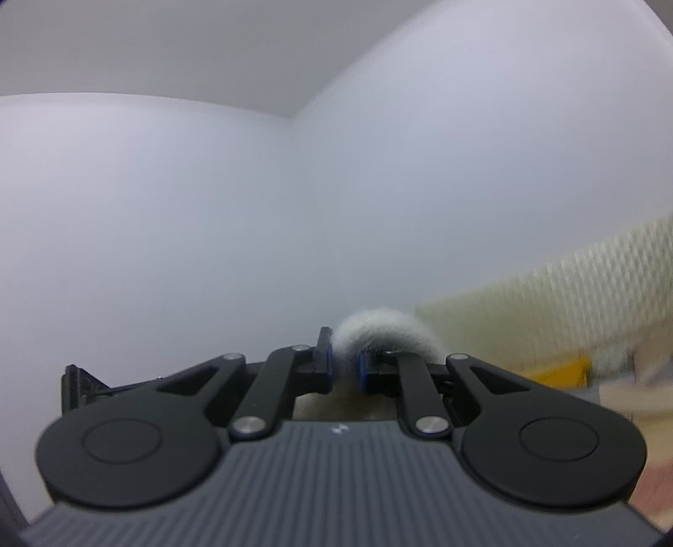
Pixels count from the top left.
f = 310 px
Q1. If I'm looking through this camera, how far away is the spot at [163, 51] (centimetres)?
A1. ~108.0 cm

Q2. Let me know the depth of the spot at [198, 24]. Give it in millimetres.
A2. ~1019 mm

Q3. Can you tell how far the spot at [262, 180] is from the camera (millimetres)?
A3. ~1623 mm

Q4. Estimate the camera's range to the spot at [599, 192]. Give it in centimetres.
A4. ~96.8 cm

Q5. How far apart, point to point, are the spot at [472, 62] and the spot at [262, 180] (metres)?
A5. ~1.260 m

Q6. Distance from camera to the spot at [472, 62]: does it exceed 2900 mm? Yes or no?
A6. no

